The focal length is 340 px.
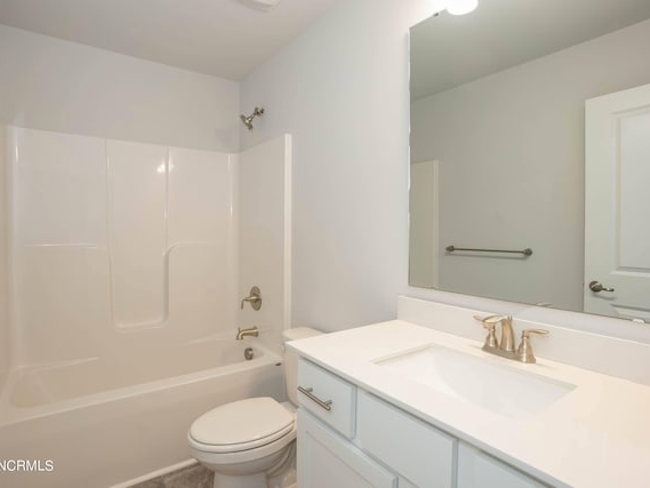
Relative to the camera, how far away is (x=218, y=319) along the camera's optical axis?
2.65m

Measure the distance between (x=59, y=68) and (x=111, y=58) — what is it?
0.30m

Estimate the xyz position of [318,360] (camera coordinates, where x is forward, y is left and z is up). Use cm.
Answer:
(97, 2, -33)

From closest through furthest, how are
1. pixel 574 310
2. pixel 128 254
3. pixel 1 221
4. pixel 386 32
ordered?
pixel 574 310
pixel 386 32
pixel 1 221
pixel 128 254

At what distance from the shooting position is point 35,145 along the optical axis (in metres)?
2.00

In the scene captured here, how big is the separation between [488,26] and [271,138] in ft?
4.77

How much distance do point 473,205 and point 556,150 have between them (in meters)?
0.31

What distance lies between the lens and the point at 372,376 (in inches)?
33.9

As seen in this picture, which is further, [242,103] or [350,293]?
[242,103]

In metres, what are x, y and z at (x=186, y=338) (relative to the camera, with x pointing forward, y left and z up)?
(2.49, 1.01, -0.69)

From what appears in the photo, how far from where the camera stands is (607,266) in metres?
0.95

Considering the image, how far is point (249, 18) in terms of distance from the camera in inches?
73.3

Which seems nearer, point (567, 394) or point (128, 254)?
point (567, 394)

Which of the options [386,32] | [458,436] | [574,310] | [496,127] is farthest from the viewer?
[386,32]

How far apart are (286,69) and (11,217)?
1832 mm

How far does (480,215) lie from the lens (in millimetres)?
1258

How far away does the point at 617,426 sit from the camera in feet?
2.16

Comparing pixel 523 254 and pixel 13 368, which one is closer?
pixel 523 254

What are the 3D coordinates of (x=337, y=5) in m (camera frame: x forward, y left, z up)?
(1.73, -0.06, 1.20)

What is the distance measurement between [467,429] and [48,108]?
105 inches

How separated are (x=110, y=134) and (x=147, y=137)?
0.75 ft

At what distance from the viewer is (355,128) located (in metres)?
1.64

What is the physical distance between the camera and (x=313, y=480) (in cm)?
103
